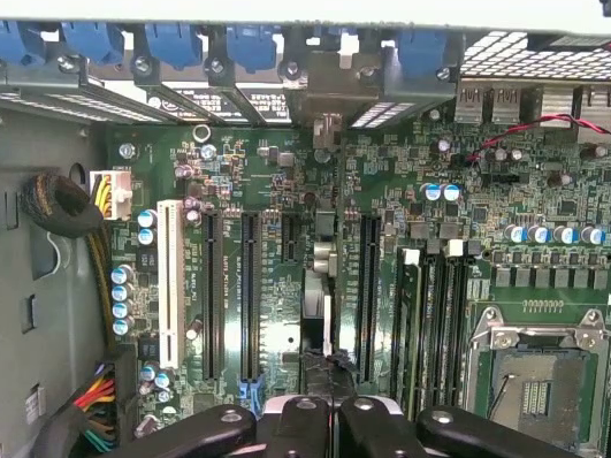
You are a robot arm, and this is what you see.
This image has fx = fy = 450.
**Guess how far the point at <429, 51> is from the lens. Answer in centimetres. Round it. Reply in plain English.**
From where the picture was taken, the point at <429, 51> is about 11 centimetres away.

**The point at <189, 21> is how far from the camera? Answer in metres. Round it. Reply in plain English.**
Seen from the camera, the point at <189, 21> lies at a depth of 0.08 metres.

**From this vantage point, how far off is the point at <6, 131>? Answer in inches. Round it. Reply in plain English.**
In camera coordinates, the point at <6, 131> has a depth of 6 inches.

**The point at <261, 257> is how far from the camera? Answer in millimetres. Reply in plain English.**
The point at <261, 257> lies at roughly 237 millimetres from the camera.

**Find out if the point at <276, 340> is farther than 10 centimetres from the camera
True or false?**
true

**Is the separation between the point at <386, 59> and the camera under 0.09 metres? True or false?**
false

